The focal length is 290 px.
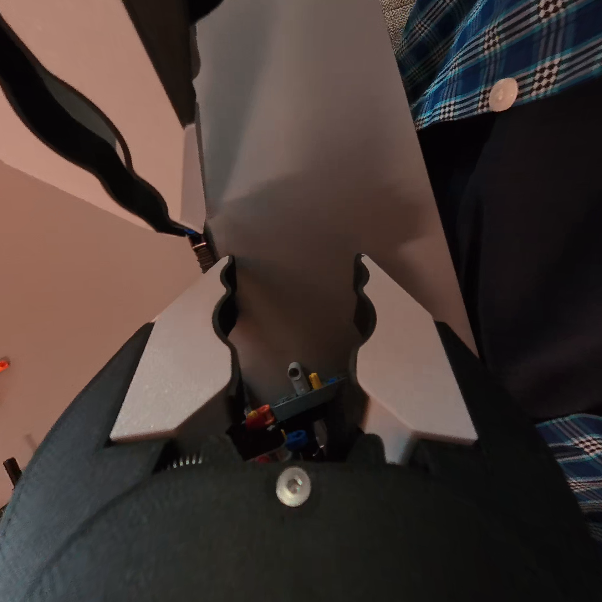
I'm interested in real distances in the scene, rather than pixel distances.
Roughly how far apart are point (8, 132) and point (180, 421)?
0.092 metres

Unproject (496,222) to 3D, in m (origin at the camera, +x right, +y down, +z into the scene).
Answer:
(0.086, -0.035, 0.127)

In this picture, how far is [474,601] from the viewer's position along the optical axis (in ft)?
0.133

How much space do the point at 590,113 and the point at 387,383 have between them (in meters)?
0.112

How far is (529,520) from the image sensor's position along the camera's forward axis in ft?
0.168

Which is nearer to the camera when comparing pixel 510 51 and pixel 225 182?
pixel 510 51

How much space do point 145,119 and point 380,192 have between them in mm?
111

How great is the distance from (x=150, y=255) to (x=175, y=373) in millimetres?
102

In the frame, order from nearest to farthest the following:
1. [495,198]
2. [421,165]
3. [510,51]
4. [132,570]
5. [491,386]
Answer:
[132,570] < [491,386] < [510,51] < [495,198] < [421,165]

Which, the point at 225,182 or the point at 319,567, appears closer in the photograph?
the point at 319,567

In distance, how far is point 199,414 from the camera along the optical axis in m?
0.066

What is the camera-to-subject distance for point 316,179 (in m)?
0.147

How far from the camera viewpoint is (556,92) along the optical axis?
3.63 inches

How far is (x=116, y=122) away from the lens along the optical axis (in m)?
0.075

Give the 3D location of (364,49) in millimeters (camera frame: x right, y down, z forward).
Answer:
(32, -126, 137)

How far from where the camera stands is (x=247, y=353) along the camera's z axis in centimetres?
16.0

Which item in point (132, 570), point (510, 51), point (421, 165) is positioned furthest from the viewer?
point (421, 165)

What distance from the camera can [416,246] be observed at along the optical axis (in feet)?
0.497

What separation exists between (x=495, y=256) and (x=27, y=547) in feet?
0.549

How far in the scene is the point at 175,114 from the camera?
7.5 cm

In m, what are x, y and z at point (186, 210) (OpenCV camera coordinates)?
(-0.045, -0.036, 0.111)

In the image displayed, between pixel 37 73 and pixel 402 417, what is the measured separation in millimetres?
132
